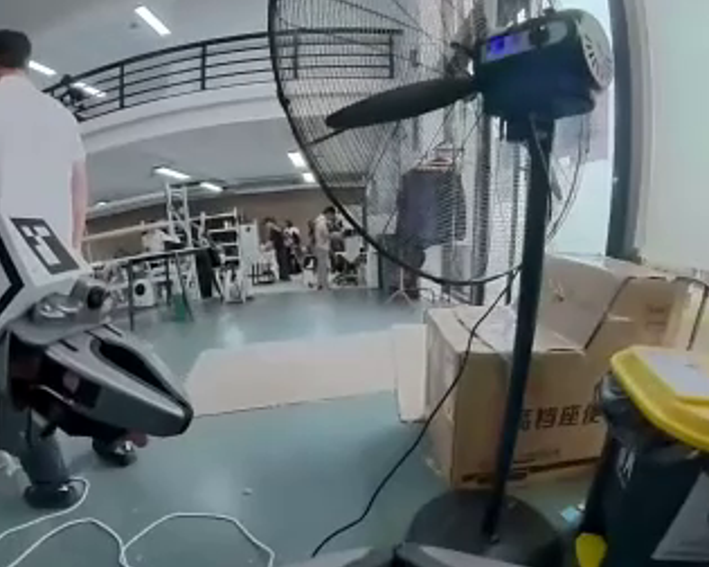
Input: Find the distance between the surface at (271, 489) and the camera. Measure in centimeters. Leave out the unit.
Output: 95.5
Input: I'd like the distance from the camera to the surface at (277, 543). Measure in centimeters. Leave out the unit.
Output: 73.0
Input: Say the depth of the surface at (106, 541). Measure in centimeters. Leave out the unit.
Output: 72.5
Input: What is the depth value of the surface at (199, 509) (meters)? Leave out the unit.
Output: 0.868
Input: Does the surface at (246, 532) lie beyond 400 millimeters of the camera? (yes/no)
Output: yes
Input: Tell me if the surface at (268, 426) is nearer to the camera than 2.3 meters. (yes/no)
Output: yes
